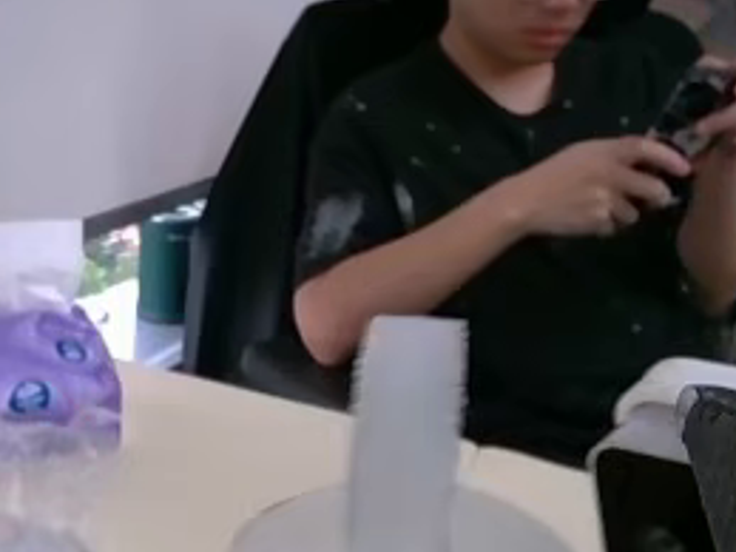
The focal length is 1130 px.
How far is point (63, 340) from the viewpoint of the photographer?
2.065ft

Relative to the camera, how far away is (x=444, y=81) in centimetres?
113.6

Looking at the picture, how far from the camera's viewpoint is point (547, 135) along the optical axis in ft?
3.81

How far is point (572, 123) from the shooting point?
1178 millimetres

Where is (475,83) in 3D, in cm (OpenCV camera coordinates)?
(10.2, -18.7, 114.0)

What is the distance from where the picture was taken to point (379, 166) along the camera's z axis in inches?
42.80

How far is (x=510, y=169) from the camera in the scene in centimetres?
113.1

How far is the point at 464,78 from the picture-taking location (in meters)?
1.14

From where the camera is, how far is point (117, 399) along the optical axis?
2.099ft

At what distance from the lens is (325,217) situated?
42.52 inches
